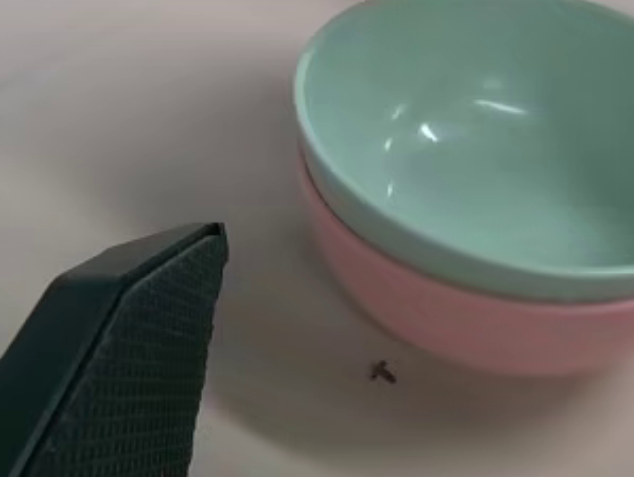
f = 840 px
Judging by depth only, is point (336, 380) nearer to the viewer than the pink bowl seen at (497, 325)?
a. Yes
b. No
b. No

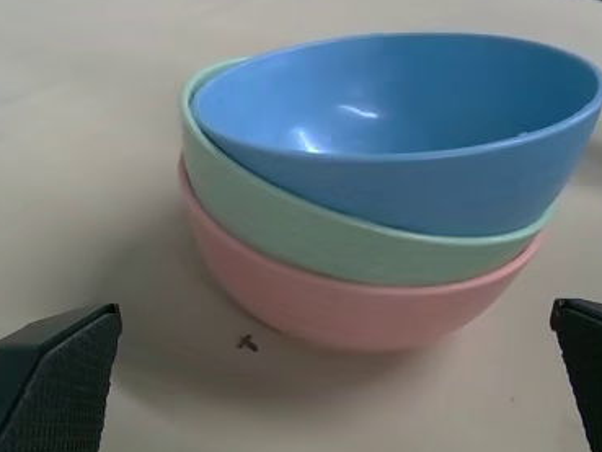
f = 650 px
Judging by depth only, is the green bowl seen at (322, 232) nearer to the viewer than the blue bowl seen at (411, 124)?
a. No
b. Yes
b. Yes

